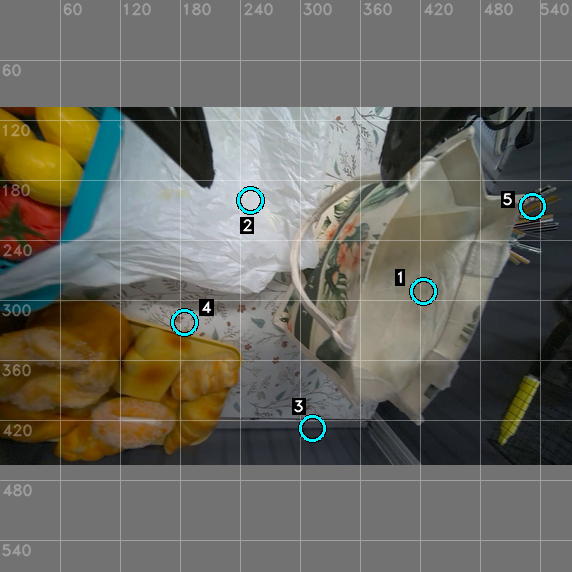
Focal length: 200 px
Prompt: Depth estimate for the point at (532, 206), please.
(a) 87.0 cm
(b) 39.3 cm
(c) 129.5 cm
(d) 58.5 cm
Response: b

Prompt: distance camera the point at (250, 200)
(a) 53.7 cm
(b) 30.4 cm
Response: b

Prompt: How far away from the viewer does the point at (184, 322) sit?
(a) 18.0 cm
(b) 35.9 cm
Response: b

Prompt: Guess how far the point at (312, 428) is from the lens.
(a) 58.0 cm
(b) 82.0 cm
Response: a

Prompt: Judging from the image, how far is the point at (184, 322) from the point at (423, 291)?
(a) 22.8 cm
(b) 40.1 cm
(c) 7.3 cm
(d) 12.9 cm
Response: b

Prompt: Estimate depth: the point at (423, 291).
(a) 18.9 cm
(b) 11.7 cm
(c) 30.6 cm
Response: c

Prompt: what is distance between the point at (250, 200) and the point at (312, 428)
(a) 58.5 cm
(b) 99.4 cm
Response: a

